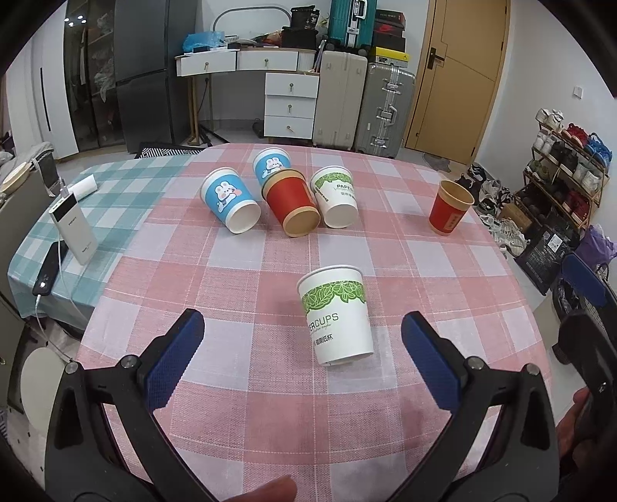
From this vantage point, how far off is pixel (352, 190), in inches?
14.4 inches
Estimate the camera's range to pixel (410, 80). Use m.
1.213 metres
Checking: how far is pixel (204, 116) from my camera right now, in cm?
183.2 centimetres
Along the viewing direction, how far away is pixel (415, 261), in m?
0.342 metres
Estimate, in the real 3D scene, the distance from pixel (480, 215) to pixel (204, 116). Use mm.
2351 millimetres
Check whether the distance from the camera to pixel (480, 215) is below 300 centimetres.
yes
